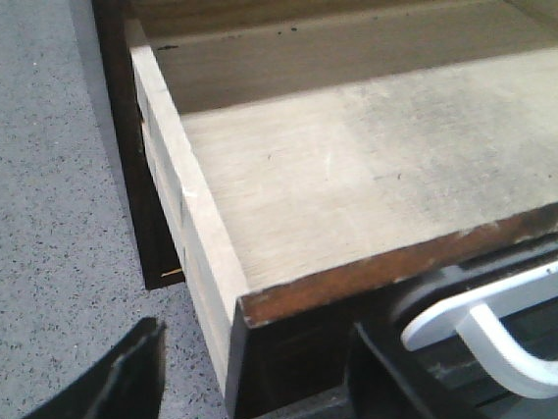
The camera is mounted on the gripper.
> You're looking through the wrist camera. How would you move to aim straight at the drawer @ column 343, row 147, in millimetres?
right: 49 mm / up: 13 mm
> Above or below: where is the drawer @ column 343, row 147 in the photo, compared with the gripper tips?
above
